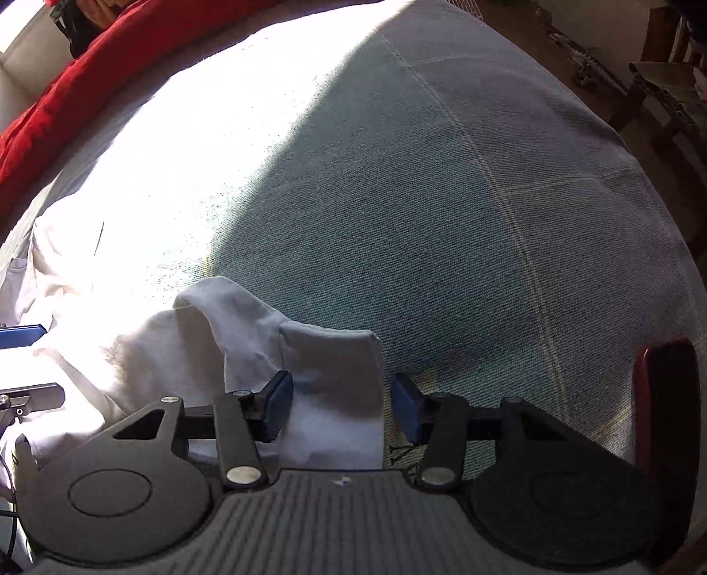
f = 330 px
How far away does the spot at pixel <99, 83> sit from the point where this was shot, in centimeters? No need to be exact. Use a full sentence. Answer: The z-distance from the camera to the spot at pixel <99, 83> is 35 centimeters.
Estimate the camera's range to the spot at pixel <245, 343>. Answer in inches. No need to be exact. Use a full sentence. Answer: From the viewpoint of this photo, the spot at pixel <245, 343> is 5 inches away.
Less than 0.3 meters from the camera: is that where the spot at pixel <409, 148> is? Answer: yes
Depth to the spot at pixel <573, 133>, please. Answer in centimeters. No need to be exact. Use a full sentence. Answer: Seen from the camera, the spot at pixel <573, 133> lies at a depth of 19 centimeters.
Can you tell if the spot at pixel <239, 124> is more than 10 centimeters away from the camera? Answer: yes
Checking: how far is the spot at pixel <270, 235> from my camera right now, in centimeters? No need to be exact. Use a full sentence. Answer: The spot at pixel <270, 235> lies at roughly 20 centimeters from the camera.
